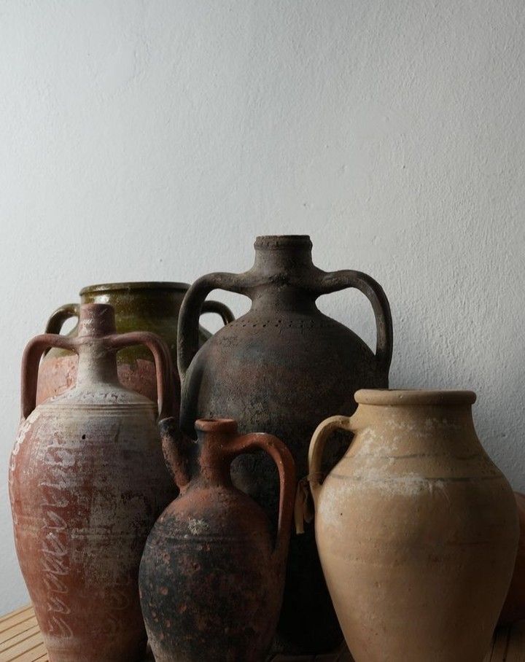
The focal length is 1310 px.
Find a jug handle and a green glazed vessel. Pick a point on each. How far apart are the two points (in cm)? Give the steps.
Jug handle: pixel (284, 482), depth ≈ 142.7 cm
Green glazed vessel: pixel (128, 317), depth ≈ 170.2 cm
Gap in the image plane ≈ 26.8 cm
Depth gap = 170.2 - 142.7 = 27.5 cm
Straight-line distance = √(gap in the image plane² + depth gap²) = √(26.8² + 27.5²) = 38.4 cm
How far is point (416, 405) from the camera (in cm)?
138.5
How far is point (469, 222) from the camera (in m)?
1.754
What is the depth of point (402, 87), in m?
1.795
